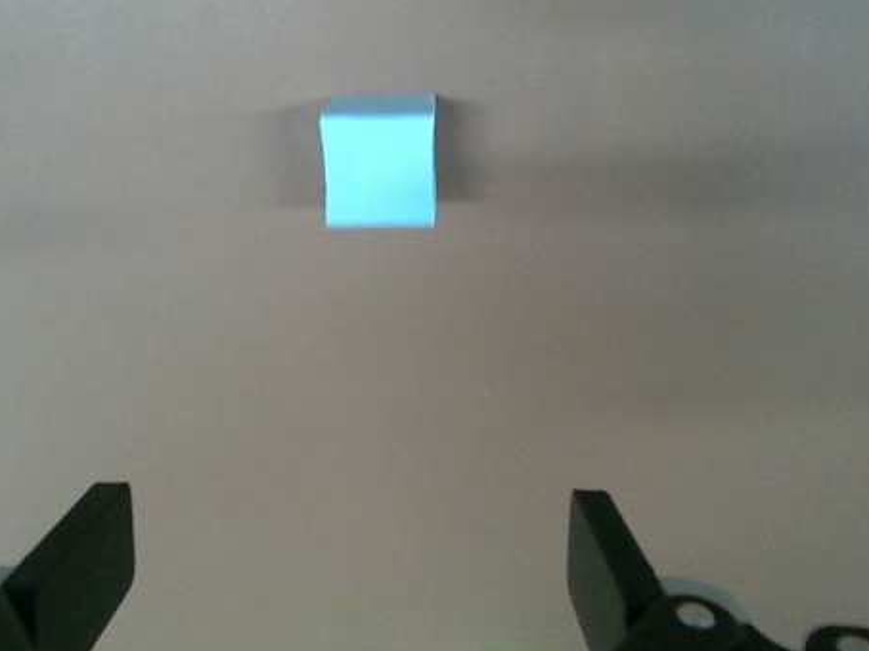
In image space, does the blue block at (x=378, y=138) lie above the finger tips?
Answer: Yes.
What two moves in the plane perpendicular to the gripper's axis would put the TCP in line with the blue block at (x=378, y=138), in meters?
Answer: 0.001 m left and 0.101 m up.
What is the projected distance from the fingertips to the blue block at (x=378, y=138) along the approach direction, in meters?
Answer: Roughly 0.234 m.
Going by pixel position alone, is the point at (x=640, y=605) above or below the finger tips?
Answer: Below.
